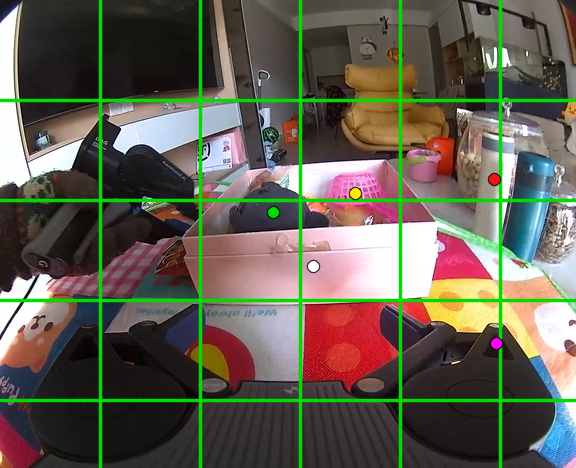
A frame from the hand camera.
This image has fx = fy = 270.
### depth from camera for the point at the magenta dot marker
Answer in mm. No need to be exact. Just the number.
66

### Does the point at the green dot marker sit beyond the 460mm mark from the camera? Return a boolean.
false

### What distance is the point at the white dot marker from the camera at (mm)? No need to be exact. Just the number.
193

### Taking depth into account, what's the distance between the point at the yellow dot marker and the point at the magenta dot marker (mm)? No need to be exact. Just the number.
234

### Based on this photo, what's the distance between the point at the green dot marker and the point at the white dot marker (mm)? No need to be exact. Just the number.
52

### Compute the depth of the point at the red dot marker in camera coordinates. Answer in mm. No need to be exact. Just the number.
355

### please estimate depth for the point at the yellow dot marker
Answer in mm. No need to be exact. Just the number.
283

